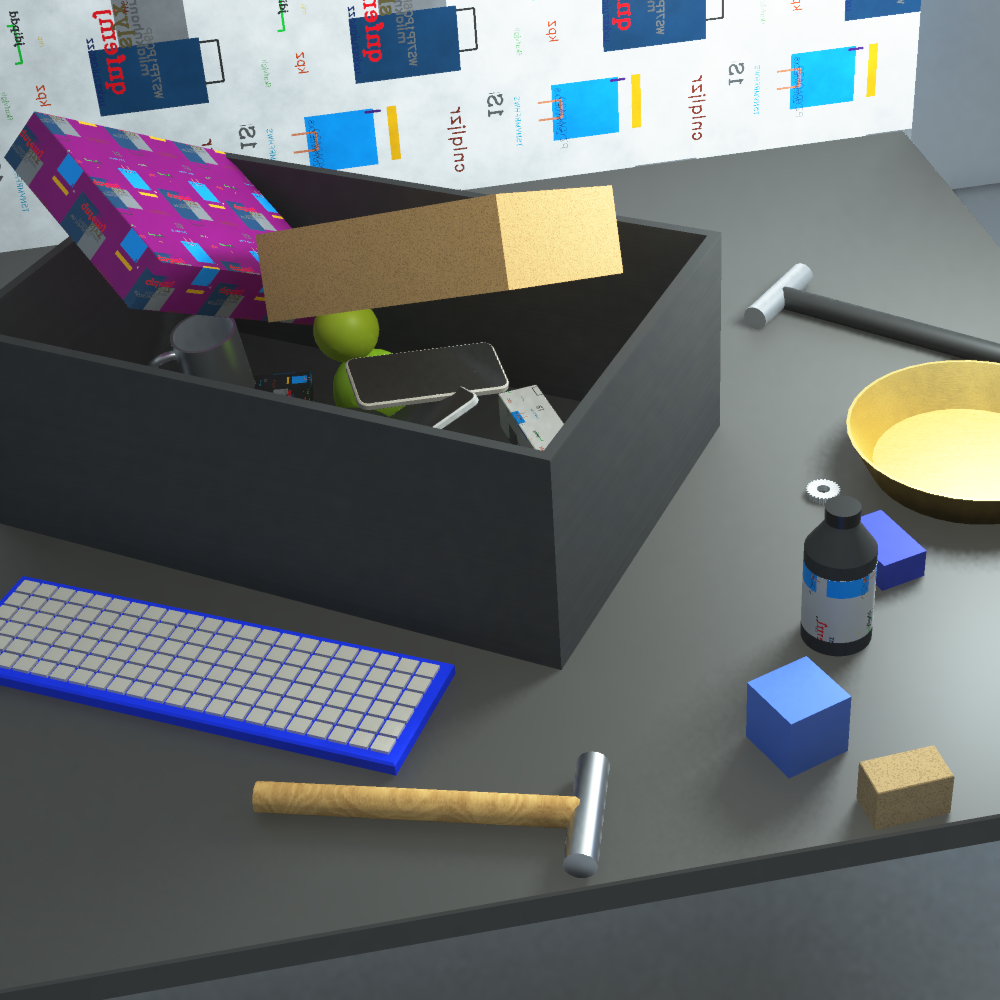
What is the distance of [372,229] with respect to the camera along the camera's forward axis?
1671mm

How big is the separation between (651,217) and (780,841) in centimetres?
102.8

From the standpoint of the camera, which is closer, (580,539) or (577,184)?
(580,539)

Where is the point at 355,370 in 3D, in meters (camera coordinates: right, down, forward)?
(-0.139, -0.125, 1.830)

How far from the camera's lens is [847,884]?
7.354 feet

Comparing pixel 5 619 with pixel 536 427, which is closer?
pixel 5 619

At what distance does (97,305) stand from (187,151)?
181mm

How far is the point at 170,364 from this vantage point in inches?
80.98

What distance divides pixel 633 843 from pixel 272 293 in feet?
2.032

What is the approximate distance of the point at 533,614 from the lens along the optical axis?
1.609m

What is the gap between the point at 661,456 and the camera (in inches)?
69.49

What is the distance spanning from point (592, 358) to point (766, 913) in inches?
28.38

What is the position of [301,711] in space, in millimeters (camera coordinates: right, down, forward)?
(-166, 177, 1585)

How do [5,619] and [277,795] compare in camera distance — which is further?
[5,619]

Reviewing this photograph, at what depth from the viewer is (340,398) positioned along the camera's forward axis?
1911mm

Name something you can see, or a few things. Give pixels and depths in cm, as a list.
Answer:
- gear (822, 486): 181.7 cm
- box (905, 787): 144.0 cm

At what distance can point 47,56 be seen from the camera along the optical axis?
2187mm

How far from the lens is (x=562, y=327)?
6.307 feet
